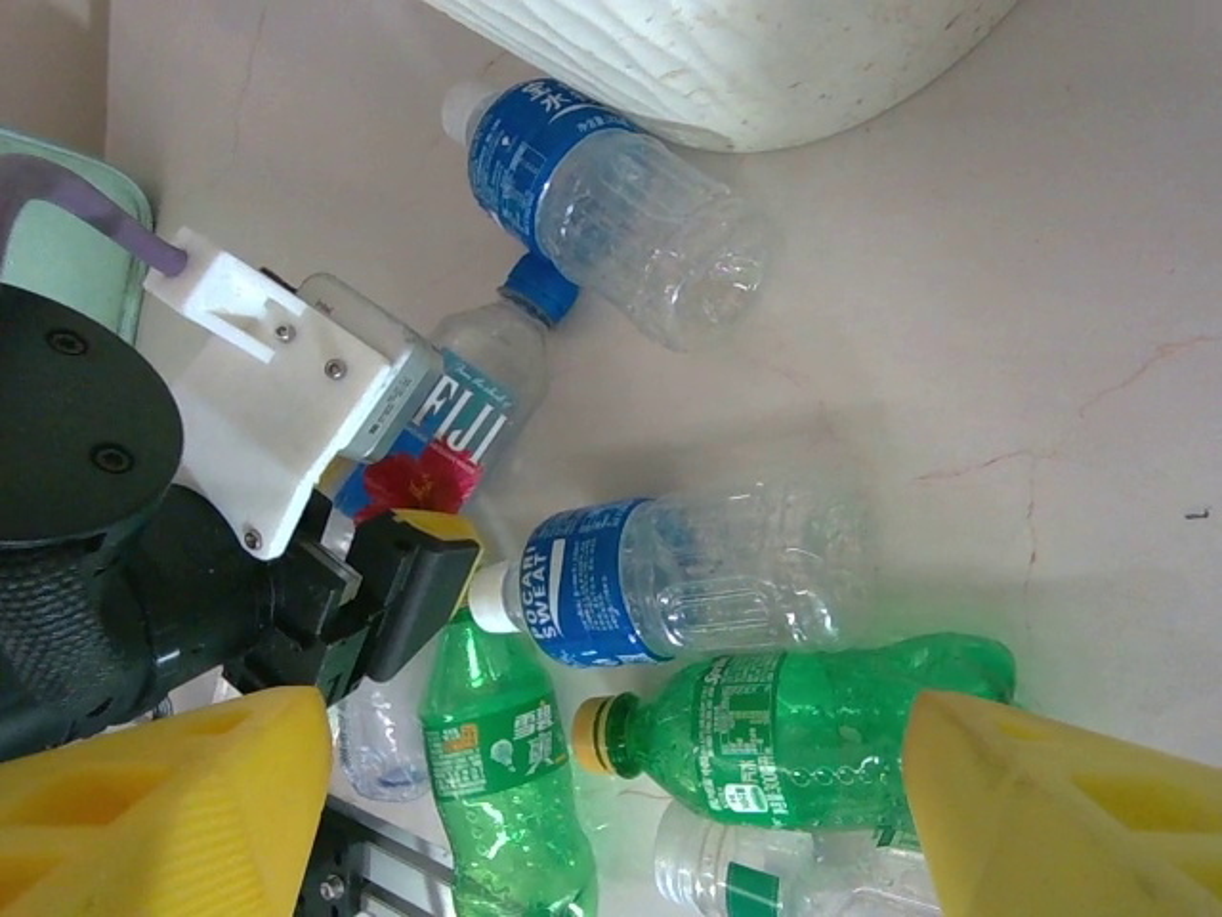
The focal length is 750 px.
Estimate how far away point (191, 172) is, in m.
0.520
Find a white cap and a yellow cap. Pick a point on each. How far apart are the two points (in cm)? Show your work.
White cap: pixel (485, 593), depth ≈ 31.4 cm
Yellow cap: pixel (592, 715), depth ≈ 29.5 cm
Offset across the image ≈ 6.4 cm
Depth offset = 31.4 - 29.5 = 1.9 cm
Total distance = √(offset across the image² + depth offset²) = √(6.4² + 1.9²) = 6.7 cm
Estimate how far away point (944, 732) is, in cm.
8.4
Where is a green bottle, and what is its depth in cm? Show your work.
Pixel: (770, 740)
Opposite edges: (788, 654), (807, 829)
Size in the image = √((807 - 788)² + (829 - 654)²) = 176 px
True size ≈ 5.4 cm
Distance from the camera = focal length × true size / size in the image = 750 × 5.4 / 176 = 23.0 cm
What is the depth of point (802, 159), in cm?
29.1
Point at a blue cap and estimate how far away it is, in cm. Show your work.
Pixel: (537, 285)
Opposite edges: (514, 269), (569, 307)
Size in the image = √((569 - 514)² + (307 - 269)²) = 67 px
True size ≈ 2.9 cm
Distance from the camera = focal length × true size / size in the image = 750 × 2.9 / 67 = 32.5 cm
